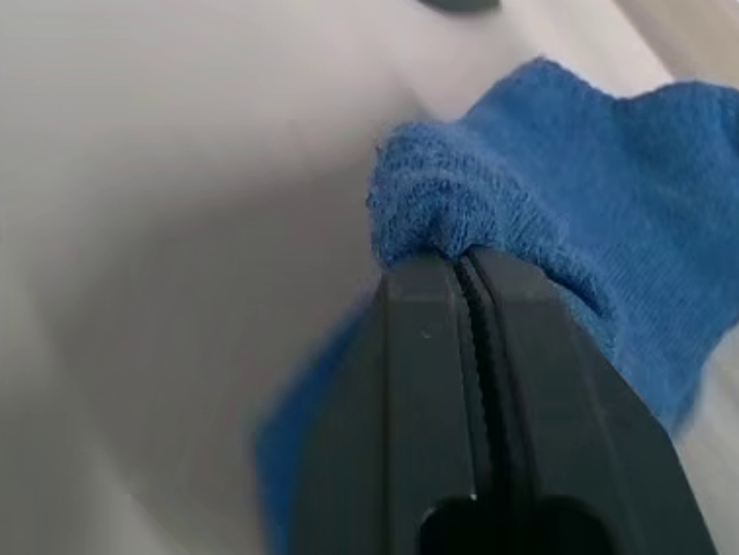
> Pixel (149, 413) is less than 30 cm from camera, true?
yes
